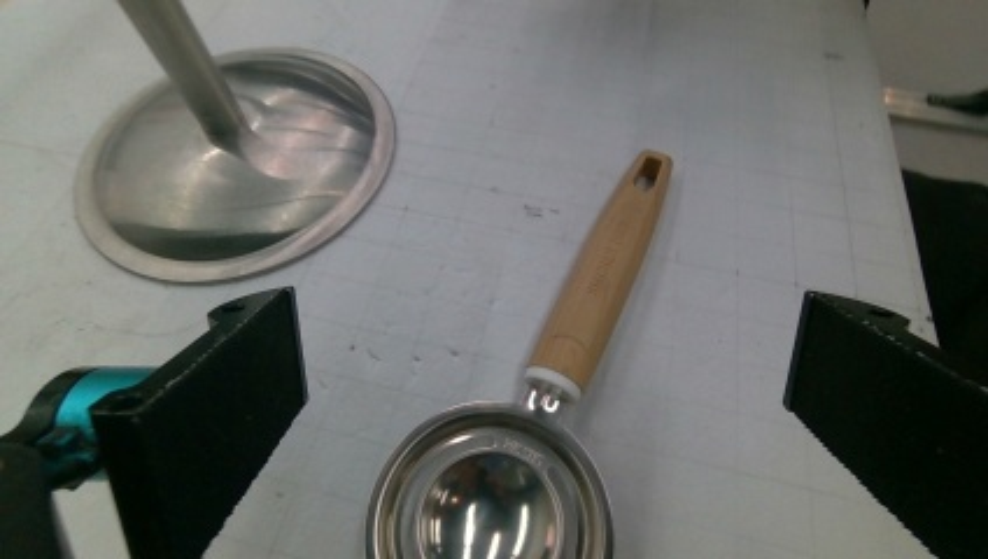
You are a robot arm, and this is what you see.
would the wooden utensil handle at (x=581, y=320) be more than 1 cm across Yes
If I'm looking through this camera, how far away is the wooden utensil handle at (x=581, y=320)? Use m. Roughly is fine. 0.18 m
